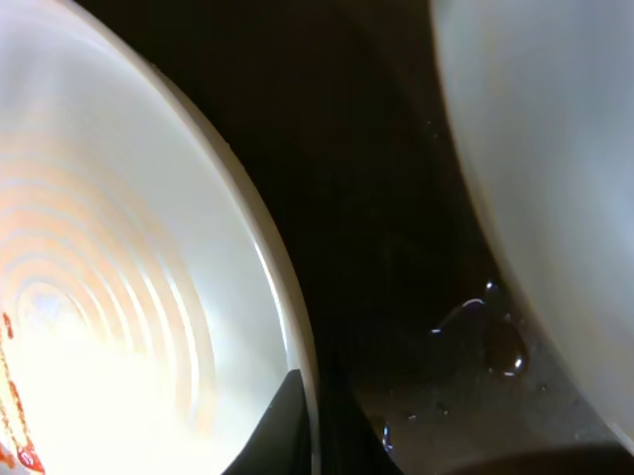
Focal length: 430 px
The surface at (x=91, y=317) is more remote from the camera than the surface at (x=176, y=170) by 2.4 centimetres.
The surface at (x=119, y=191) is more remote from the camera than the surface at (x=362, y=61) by 2.2 centimetres.
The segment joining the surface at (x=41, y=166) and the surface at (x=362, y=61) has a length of 8.7 centimetres.
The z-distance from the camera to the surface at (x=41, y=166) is 11.1 centimetres.
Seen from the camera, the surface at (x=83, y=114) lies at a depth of 10.0 centimetres.
